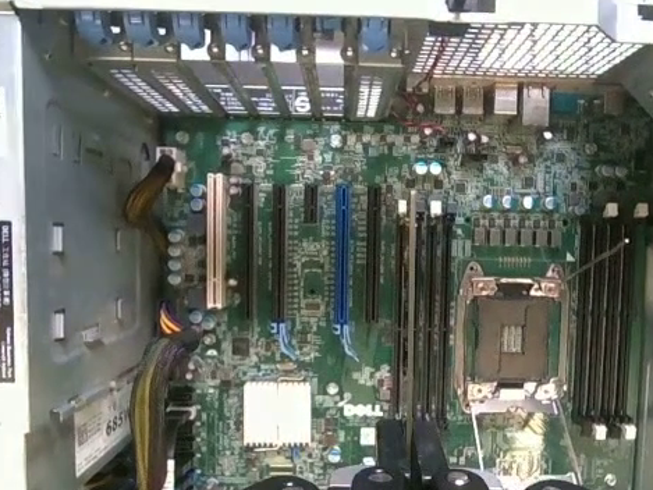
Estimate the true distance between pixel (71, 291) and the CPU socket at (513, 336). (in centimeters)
The real-world distance between pixel (71, 291) and the CPU socket at (513, 336) is approximately 27.0 cm.
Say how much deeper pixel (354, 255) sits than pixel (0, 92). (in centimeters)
The front-to-back separation from pixel (0, 92) back to pixel (354, 255) is 14.3 cm.
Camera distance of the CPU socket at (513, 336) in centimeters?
Relative to the camera, the CPU socket at (513, 336) sits at a depth of 36.4 cm.
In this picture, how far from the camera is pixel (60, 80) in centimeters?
Looking through the camera, pixel (60, 80) is about 25.2 cm away.
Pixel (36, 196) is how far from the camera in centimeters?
The depth at pixel (36, 196) is 23.3 cm.
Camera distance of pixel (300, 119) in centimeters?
Relative to the camera, pixel (300, 119) sits at a depth of 36.8 cm.
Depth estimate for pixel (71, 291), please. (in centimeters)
Relative to the camera, pixel (71, 291) sits at a depth of 26.2 cm.
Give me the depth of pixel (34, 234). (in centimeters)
Pixel (34, 234) lies at roughly 23.1 cm from the camera.
